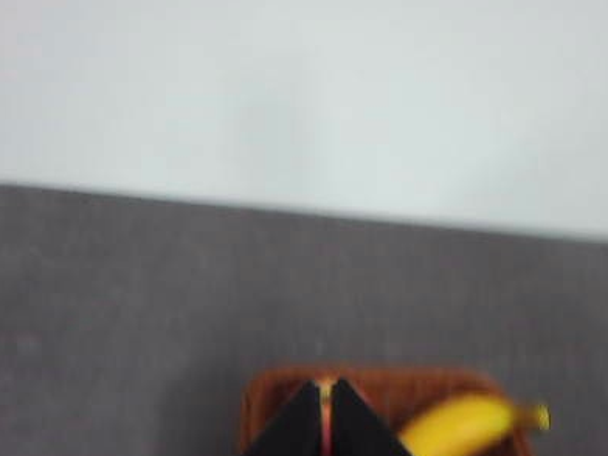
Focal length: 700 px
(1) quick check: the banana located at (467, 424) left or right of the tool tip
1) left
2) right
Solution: 2)
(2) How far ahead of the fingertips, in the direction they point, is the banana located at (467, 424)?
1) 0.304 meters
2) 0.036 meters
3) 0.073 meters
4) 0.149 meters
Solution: 1)
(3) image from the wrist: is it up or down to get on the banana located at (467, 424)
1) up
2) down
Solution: 2)
